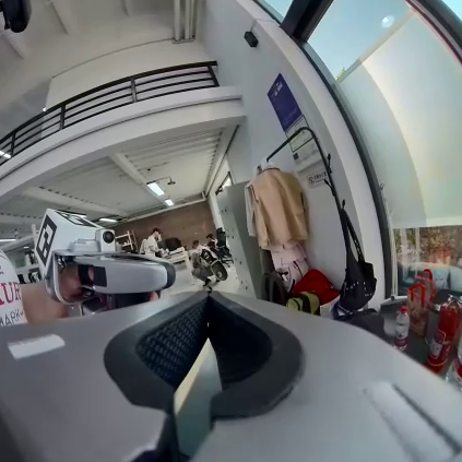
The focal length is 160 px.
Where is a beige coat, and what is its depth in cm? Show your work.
Position in the image: (275, 197)
Edge pixels: (270, 168), (281, 245)
Size in pixels = √((281 − 270)² + (245 − 168)²) = 78 px
Physical size ≈ 72.6 cm
Depth = focal length × physical size ÷ size in pixels = 160 × 72.6 ÷ 78 = 148.9 cm
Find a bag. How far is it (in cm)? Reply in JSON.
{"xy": [358, 291], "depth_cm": 68.6}
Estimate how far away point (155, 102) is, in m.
1.833
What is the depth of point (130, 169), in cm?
295.9
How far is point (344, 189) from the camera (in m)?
0.974
